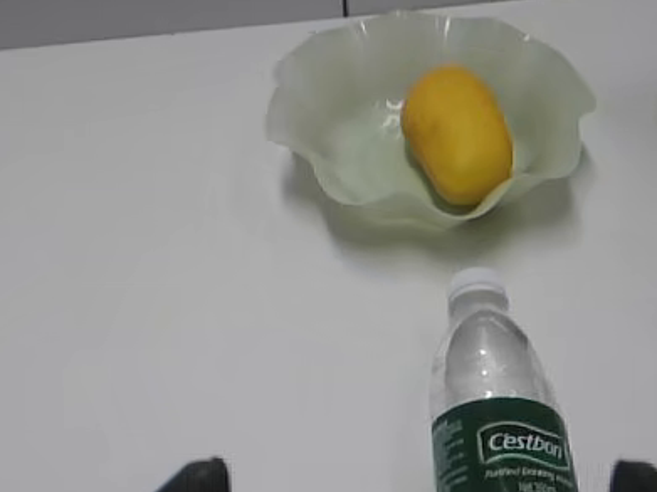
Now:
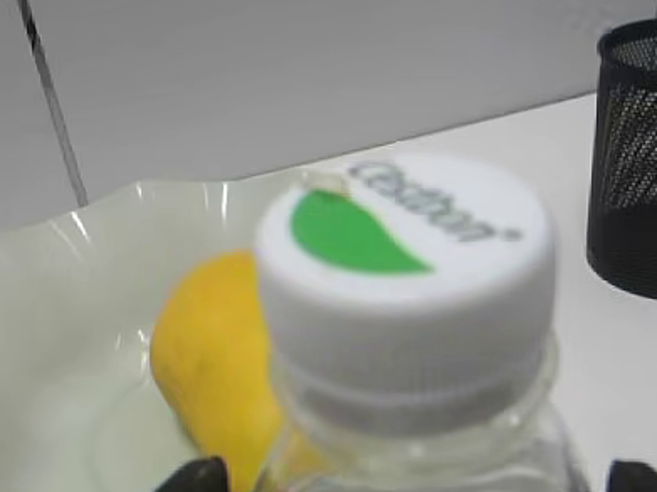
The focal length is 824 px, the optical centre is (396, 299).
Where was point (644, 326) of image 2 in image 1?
out of view
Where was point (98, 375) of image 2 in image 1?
[363, 121]
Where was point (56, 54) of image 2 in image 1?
out of view
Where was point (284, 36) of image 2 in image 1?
out of view
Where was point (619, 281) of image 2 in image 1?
out of view
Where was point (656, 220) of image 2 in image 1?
out of view
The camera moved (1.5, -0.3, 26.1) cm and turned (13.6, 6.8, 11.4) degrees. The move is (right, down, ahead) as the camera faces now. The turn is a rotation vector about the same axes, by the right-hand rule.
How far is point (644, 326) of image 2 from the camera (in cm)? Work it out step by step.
In image 1: out of view, so can't triangulate
Depth by eye ~ 34.6 cm
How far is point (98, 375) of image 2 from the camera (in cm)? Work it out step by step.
In image 1: (363, 121)
Lens distortion: small
With the camera's turn undone = (363, 121) rotated by (-13.6, -6.8, -11.4) degrees = (251, 337)
Shift in x = 251 - 98 = 153 px
Pixels from centre = 251 - 396 = -145 px
Depth = (focal length * move right - pixels from centre * move ahead) / shift = (824 * 1.5 - (-145) * 26.1) / 153 = (1236 - (-3784.5)) / 153 = 5020.5 / 153 = 32.8 cm
